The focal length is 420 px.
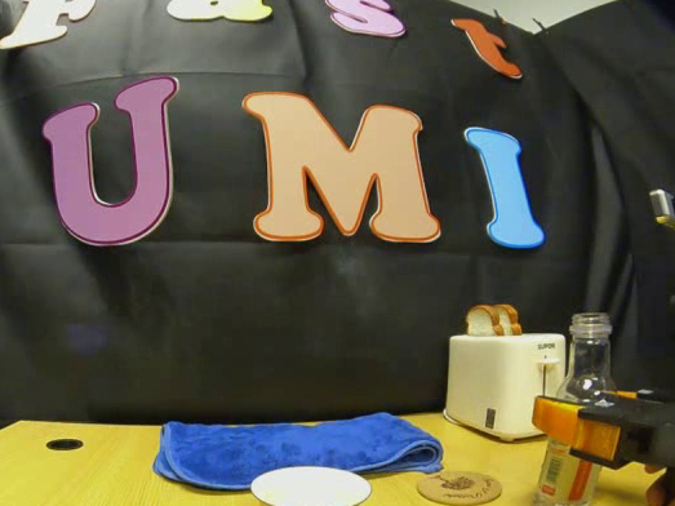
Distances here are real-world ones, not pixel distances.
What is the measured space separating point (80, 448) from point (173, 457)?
0.170 metres

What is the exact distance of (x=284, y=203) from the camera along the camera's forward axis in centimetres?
66.9

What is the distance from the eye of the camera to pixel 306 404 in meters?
0.638

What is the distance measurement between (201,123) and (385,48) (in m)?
0.502

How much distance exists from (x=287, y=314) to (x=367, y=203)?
26.1 cm

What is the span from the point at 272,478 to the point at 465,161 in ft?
2.532

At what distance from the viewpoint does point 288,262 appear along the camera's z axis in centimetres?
66.3

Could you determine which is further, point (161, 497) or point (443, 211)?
point (443, 211)

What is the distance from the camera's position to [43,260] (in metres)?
0.548

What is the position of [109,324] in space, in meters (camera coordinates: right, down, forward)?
(-0.356, 0.122, 0.564)

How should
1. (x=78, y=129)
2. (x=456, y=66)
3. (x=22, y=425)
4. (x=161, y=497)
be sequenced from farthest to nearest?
(x=456, y=66) → (x=78, y=129) → (x=22, y=425) → (x=161, y=497)

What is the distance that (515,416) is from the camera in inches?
19.28

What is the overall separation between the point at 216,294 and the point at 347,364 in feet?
0.833

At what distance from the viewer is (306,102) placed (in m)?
0.730

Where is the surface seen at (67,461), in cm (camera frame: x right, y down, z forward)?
(-29.9, 27.1, 34.0)

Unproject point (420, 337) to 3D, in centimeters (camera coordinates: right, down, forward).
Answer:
(15.0, 15.7, 70.6)

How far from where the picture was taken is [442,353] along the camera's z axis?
71.4cm

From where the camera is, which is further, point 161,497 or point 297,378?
point 297,378

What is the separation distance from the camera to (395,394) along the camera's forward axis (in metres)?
0.683

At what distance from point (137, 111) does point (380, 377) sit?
626 millimetres

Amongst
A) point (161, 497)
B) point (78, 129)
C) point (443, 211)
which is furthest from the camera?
point (443, 211)

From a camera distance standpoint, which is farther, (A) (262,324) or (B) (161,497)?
(A) (262,324)

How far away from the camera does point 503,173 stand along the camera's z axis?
33.86 inches
